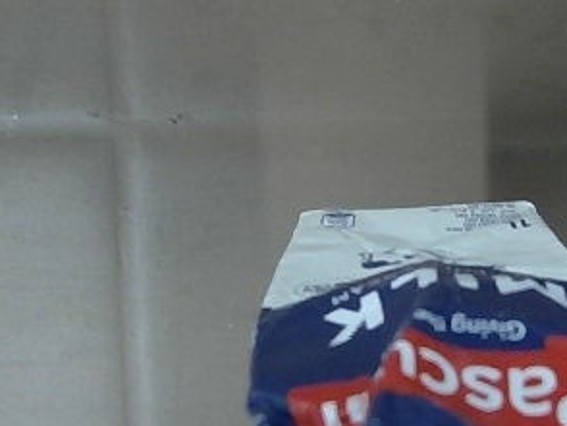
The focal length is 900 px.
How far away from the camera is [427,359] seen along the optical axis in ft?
0.441

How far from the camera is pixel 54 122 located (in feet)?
1.339

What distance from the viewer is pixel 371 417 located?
12.3 centimetres

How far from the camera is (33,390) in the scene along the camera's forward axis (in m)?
0.427

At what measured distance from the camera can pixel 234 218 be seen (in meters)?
0.406

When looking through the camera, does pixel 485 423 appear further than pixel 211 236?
No

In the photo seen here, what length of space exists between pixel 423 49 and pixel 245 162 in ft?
0.302

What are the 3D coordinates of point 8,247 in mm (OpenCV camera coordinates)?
(-122, 16, 418)

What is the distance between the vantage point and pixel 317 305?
0.173 meters

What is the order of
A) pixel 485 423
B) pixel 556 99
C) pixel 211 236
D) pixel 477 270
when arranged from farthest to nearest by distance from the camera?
pixel 211 236
pixel 556 99
pixel 477 270
pixel 485 423

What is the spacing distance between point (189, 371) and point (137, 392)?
26 mm

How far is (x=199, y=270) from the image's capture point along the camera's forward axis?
0.411m

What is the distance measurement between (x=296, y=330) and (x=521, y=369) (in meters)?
0.046

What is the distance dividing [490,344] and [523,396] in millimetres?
13

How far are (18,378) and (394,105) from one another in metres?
0.213

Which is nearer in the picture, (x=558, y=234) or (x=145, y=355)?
(x=558, y=234)

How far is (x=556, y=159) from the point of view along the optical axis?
38.7 cm

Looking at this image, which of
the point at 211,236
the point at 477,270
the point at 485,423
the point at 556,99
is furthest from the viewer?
the point at 211,236

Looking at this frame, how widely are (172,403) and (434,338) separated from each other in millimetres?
299

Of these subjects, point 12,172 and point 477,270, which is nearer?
point 477,270

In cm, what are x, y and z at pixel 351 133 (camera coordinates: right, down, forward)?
(3.0, -3.5, 39.5)

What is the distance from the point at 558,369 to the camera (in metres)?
0.131

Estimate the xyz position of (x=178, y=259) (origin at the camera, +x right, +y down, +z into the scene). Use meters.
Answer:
(-0.047, 0.021, 0.411)
